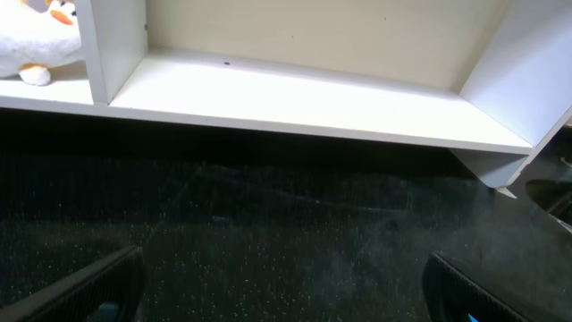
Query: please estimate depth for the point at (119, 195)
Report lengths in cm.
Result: 30.8
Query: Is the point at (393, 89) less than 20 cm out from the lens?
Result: no
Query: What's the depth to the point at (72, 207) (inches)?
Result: 11.2
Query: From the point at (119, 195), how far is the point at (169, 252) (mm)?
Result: 95
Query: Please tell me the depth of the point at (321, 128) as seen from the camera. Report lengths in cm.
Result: 32.5
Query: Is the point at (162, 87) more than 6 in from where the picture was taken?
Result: yes
